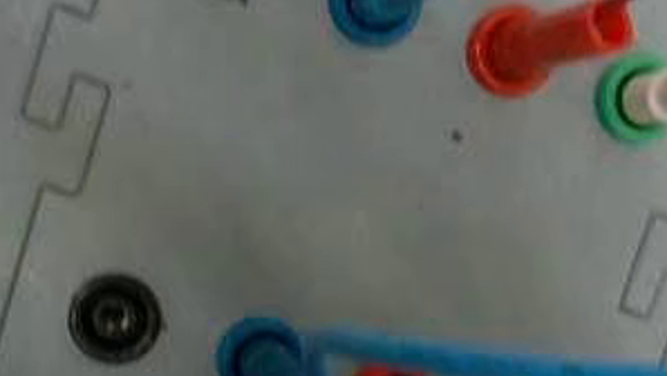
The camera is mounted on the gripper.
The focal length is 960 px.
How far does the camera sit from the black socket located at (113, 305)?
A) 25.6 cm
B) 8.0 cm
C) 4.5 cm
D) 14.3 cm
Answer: D
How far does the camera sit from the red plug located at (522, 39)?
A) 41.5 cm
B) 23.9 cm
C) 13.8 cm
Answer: C
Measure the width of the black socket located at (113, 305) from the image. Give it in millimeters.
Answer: 14 mm.
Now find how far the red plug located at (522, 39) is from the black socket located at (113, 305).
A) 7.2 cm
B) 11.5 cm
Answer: A
